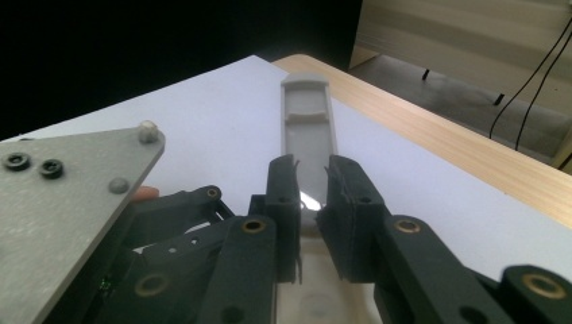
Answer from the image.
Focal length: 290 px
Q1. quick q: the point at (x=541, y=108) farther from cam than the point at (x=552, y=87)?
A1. yes

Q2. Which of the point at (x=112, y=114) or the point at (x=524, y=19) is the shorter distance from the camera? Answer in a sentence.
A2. The point at (x=112, y=114) is nearer the lens.

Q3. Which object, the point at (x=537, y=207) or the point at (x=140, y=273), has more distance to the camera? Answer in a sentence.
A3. It would be the point at (x=537, y=207).

